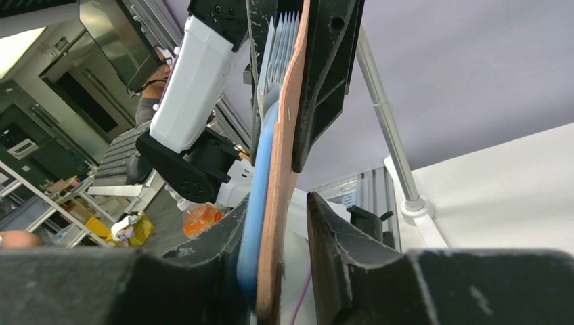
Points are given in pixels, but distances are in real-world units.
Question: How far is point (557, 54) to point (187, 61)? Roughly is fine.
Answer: approximately 62 cm

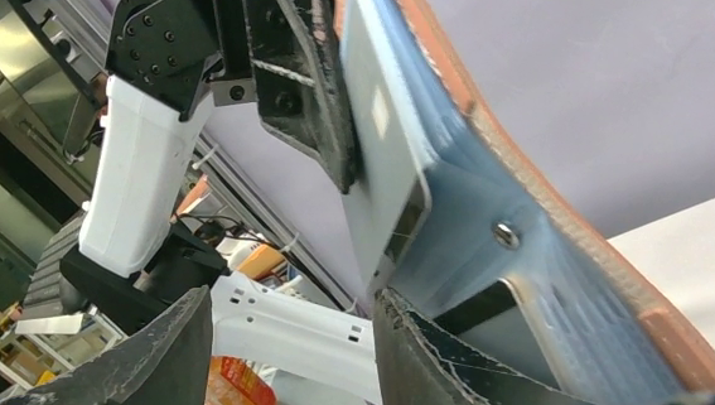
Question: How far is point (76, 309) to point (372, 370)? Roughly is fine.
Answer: approximately 34 cm

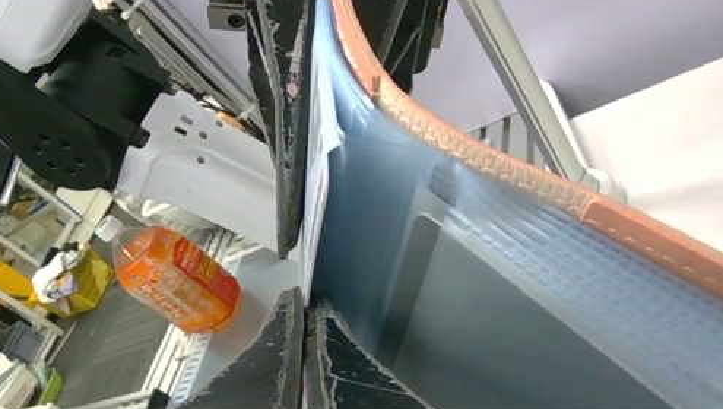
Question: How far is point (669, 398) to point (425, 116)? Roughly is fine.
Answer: approximately 6 cm

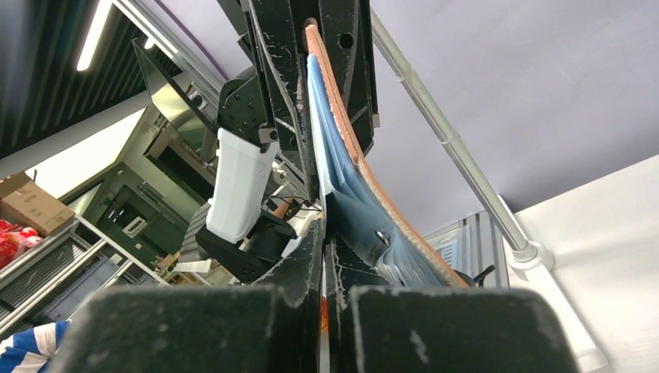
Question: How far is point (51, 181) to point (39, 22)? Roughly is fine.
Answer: approximately 206 cm

